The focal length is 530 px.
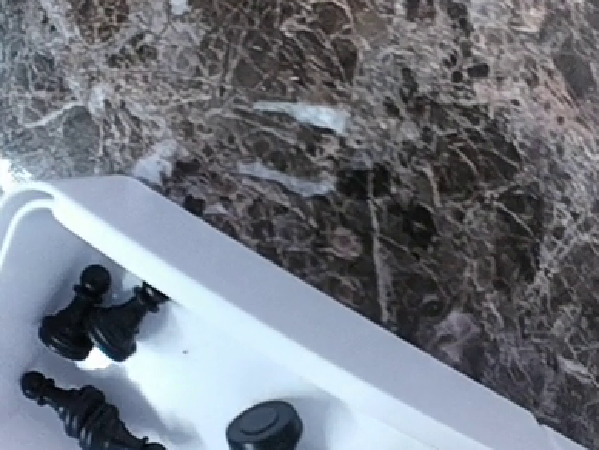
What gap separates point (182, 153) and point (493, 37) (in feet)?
0.27

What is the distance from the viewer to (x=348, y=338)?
108 mm

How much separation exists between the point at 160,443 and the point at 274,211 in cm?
7.0

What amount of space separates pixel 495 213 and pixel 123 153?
0.10 metres

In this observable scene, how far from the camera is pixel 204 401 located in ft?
0.45

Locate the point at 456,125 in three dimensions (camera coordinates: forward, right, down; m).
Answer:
(0.123, 0.038, -0.025)

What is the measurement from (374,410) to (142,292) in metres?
0.07

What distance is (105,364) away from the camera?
14.1 cm

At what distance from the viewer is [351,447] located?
0.444 feet

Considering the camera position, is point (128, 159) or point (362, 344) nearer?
point (362, 344)

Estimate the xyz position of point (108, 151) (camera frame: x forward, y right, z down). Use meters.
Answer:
(0.134, -0.051, -0.020)

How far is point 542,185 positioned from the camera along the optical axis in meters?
0.12

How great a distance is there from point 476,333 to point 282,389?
53mm

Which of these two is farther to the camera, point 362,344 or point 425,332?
point 425,332

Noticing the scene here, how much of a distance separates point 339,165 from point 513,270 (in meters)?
0.05

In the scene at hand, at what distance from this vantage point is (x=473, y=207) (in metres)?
0.12

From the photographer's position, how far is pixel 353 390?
0.09 metres

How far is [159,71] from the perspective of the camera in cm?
13.0

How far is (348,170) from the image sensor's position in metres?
0.13

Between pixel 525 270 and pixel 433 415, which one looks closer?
pixel 433 415

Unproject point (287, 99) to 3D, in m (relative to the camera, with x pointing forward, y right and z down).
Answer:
(0.127, -0.003, -0.031)
